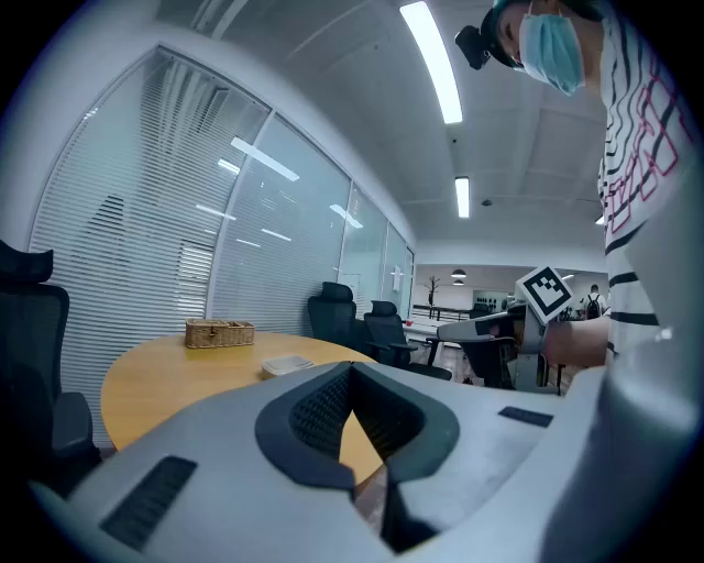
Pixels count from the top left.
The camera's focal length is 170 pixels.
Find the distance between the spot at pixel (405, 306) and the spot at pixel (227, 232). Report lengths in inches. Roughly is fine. ~154 in
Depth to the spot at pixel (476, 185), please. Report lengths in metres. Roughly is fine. The camera is 2.59 m from the spot at pixel (476, 185).
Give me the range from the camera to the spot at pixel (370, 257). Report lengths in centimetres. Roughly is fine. It's about 228 cm away.
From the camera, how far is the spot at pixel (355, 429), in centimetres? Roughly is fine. Roughly 31 cm.
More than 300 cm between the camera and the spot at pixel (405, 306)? yes
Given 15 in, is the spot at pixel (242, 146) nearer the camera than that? no
